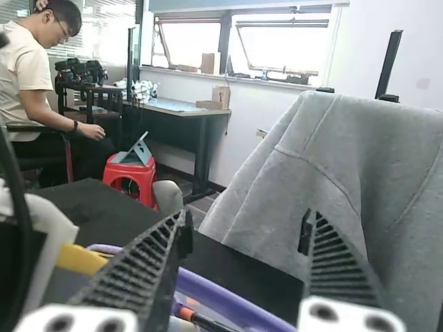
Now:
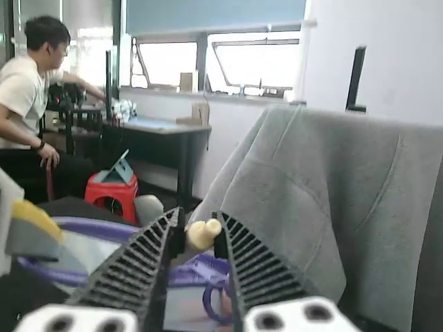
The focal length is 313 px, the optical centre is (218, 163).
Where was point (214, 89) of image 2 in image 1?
[236, 72]
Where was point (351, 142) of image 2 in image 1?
[392, 136]
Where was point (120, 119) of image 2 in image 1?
[140, 99]
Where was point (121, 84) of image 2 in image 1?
[142, 63]
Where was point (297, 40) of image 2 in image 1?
[327, 21]
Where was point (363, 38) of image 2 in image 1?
[398, 22]
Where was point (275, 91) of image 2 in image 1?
[299, 76]
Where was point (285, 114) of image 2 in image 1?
[322, 102]
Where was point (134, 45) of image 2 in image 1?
[156, 24]
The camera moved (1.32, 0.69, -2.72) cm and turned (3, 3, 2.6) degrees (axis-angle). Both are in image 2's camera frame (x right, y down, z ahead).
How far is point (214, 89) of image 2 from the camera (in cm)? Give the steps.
Match in image 1: (236, 72)
Lens distortion: small
Corrected for the turn = (236, 72) rotated by (-3, -3, -2.6) degrees = (216, 89)
Parallax in x = 216 − 214 = 2 px, too small to triangulate
Depth ≈ 275.6 cm
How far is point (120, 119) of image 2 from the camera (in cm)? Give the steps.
Match in image 1: (140, 99)
Lens distortion: small
Corrected for the turn = (140, 99) rotated by (-3, -3, -2.6) degrees = (121, 119)
Parallax in x = 121 − 120 = 1 px, too small to triangulate
Depth ≈ 259.3 cm
